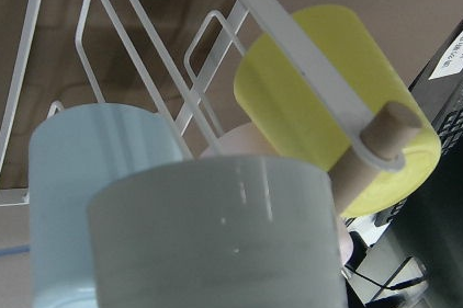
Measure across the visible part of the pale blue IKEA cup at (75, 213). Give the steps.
True size ≈ 9.1 cm
Endpoints: (33, 305), (126, 105)
Size in the image = √((126 - 33)² + (305 - 105)²) = 221 px
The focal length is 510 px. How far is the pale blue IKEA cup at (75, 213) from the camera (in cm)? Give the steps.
Depth = focal length · true size / size in the image = 510 · 9.1 / 221 = 21.0 cm
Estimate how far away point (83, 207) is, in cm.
20.0
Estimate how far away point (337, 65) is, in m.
0.223
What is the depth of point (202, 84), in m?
0.355
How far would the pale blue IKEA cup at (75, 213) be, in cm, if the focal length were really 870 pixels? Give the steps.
Depth = focal length · true size / size in the image = 870 · 9.1 / 221 = 35.8 cm
